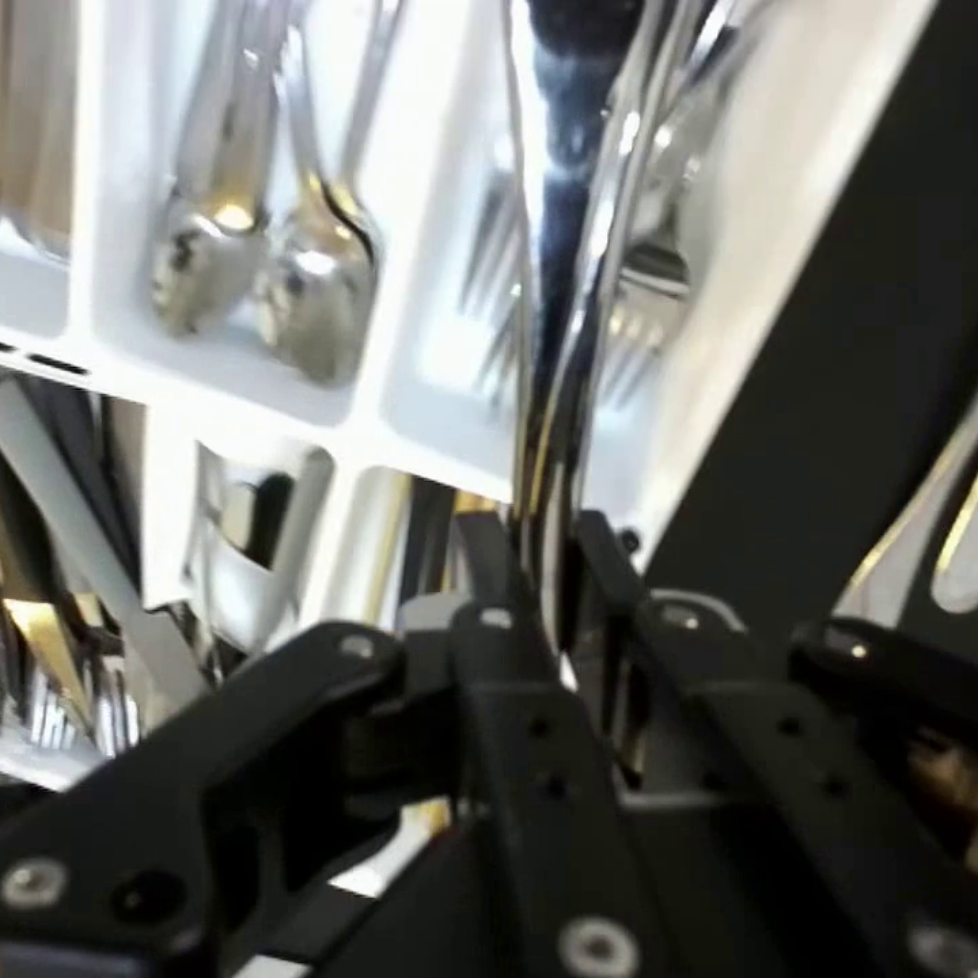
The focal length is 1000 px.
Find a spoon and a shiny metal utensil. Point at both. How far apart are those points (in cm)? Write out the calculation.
Spoon: pixel (319, 273), depth ≈ 30.4 cm
Shiny metal utensil: pixel (211, 242), depth ≈ 31.1 cm
Offset across the image ≈ 3.6 cm
Depth offset = 31.1 − 30.4 = 0.7 cm
Distance = √(offset across the image² + depth offset²) = √(3.6² + 0.7²) = 3.7 cm
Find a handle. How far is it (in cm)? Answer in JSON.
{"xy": [966, 565], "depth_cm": 33.4}
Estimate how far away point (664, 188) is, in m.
0.281
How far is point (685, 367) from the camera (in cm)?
29.0
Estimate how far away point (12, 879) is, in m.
0.085
